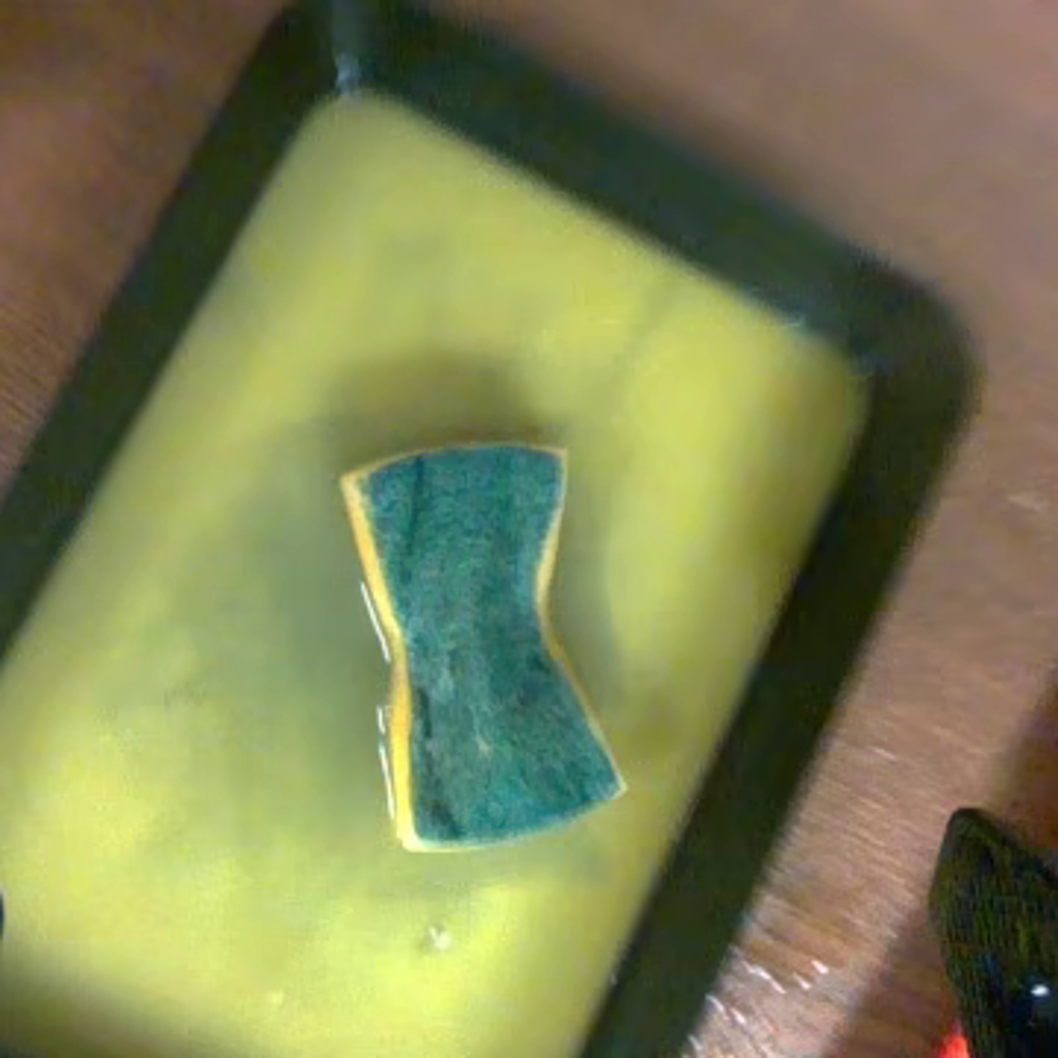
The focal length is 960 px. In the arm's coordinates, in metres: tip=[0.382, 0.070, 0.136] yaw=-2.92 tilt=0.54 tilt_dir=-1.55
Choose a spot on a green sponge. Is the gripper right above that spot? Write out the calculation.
Green sponge: at (501, 762)
Going straight down, the gripper lands at: (401, 715)
Gap right in the picture ≈ 0.021 m
Gap up in the picture ≈ -0.010 m
Picture right, in the arm's axes = (cos(yaw), sin(yaw)) = (cos(-2.92), sin(-2.92)) = (-0.976, -0.220)
Picture up, in the arm's axes = (-sin(yaw), cos(yaw)) = (0.220, -0.976)
Move = gap right · picture right + gap up · picture up = 0.021 · (-0.976, -0.220) + (-0.010) · (0.220, -0.976) = (-0.023, 0.005) m
New position = tip + move = (0.382, 0.070) + (-0.023, 0.005) = (0.359, 0.075) m
Length of the move = √((-0.023)² + 0.005²) = 0.024 m
Lined up (within 0.02 m)? 0.024 ≥ 0.02, so no
